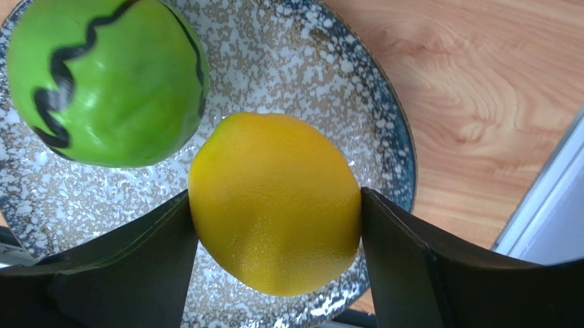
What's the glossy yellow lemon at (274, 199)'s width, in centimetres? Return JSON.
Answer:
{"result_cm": 6.6}
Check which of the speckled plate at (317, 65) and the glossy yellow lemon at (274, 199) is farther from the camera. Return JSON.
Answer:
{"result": "speckled plate"}
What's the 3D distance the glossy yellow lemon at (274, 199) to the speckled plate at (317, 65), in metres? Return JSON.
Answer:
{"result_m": 0.097}
